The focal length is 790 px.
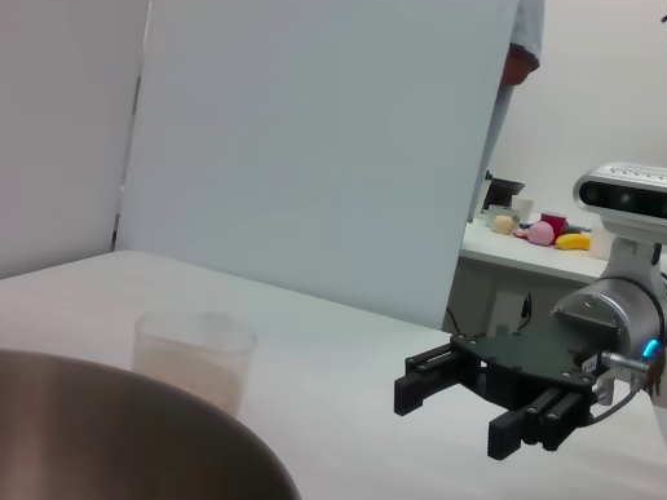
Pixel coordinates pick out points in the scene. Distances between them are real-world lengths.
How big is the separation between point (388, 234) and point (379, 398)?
25.2 centimetres

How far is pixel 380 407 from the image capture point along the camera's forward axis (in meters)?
0.594

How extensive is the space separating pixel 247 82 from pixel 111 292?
0.266m

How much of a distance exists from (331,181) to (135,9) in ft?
0.884

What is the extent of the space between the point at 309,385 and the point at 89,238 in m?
0.366

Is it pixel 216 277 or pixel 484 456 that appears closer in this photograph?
pixel 484 456

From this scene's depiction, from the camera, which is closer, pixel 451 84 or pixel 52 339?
pixel 52 339

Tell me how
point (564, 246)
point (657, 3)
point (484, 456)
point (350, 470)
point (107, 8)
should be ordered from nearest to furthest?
1. point (350, 470)
2. point (484, 456)
3. point (107, 8)
4. point (564, 246)
5. point (657, 3)

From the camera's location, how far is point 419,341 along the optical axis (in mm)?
780

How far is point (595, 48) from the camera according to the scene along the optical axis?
2075mm

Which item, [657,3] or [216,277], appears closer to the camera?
[216,277]

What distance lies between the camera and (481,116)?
2.571 ft

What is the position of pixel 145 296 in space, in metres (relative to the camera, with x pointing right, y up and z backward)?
(-0.174, -0.043, -0.735)

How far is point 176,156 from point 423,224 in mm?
281

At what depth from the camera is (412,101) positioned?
79.6cm

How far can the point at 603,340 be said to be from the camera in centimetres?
40.1

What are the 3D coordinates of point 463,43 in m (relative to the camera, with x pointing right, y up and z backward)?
(0.128, 0.205, -0.775)

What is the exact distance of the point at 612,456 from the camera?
1.942 feet

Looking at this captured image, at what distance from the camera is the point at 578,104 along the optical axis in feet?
6.908

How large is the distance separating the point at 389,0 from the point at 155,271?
367 millimetres

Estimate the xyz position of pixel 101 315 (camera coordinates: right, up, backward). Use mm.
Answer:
(-192, -55, -660)

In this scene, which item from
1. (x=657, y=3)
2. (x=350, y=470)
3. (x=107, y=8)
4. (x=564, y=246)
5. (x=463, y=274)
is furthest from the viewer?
(x=657, y=3)

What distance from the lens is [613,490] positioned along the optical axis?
53.3cm
